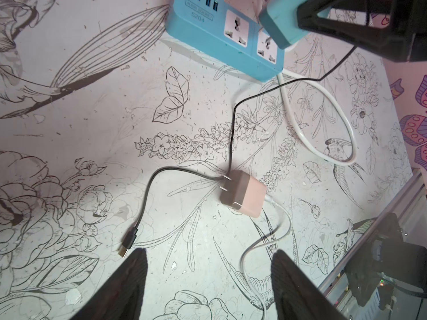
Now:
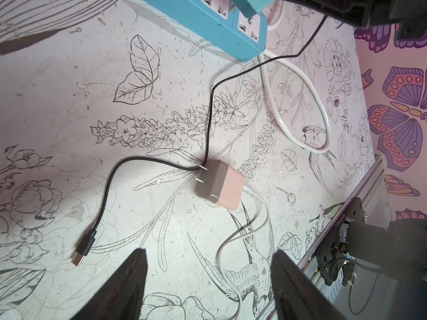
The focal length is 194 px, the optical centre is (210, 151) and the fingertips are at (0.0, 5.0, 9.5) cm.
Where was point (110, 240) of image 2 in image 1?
[148, 238]
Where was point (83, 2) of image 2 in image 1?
[131, 45]
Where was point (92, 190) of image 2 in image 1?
[134, 194]
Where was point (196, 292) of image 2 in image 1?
[221, 294]
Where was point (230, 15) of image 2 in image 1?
[250, 43]
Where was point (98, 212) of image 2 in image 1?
[139, 213]
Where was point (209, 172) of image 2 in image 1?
[233, 181]
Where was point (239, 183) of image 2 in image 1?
[261, 192]
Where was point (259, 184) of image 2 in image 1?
[281, 195]
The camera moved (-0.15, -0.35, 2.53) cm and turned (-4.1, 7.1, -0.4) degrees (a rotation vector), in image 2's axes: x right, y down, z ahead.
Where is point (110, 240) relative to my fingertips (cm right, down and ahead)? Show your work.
Same point in image 1: (148, 238)
Lens distortion: small
Without the rotation = (148, 238) rotated by (4.1, -7.1, 0.4) degrees = (122, 225)
Parallax in y = 225 - 240 = -15 px
Pixels from centre = 225 - 151 = 74 px
Depth = (focal length * move down - pixels from centre * move ahead) / parallax = (194 * (-0.35) - 74 * 2.53) / (-15) = (-67.9 - 187.22) / (-15) = -255.12 / (-15) = 17.0 cm
Right of the camera ~ -8.7 cm
Down from the camera ~ 7.4 cm
From the fingertips = (right, down, depth) - fingertips = (-8.7, 7.4, 17.0) - (0.0, 5.0, 9.5) = (-8.7, 2.4, 7.5) cm
Between the fingers? no
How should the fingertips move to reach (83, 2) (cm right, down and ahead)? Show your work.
Same point in image 1: (131, 45)
Lens distortion: small
Without the rotation = (131, 45) rotated by (4.1, -7.1, 0.4) degrees = (98, 18)
Parallax in y = 18 - 2 = 16 px
Pixels from centre = 18 - 151 = -133 px
Depth = (focal length * move down - pixels from centre * move ahead) / parallax = (194 * (-0.35) - (-133) * 2.53) / 16 = (-67.9 - (-336.49)) / 16 = 268.59 / 16 = 16.8 cm
Right of the camera ~ -11.0 cm
Down from the camera ~ -12.1 cm
From the fingertips = (right, down, depth) - fingertips = (-11.0, -12.1, 16.8) - (0.0, 5.0, 9.5) = (-11.0, -17.1, 7.3) cm
Between the fingers? no
